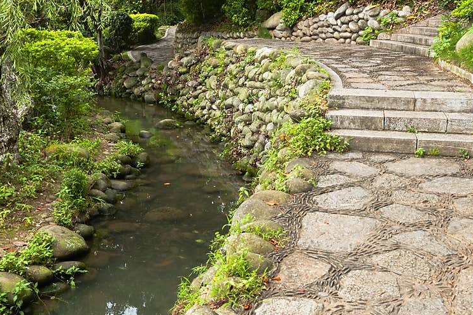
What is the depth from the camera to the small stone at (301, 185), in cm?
404.7
